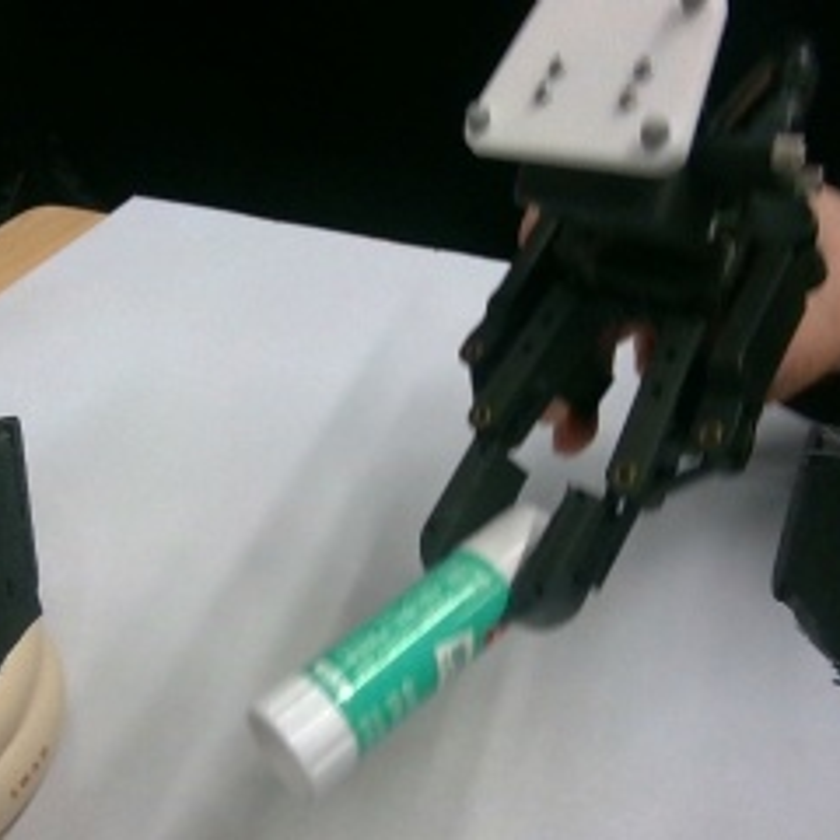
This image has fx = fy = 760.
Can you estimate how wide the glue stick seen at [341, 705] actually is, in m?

roughly 0.022 m

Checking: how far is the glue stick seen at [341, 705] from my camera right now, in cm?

roughly 17.5 cm

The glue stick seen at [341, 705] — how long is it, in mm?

roughly 79 mm

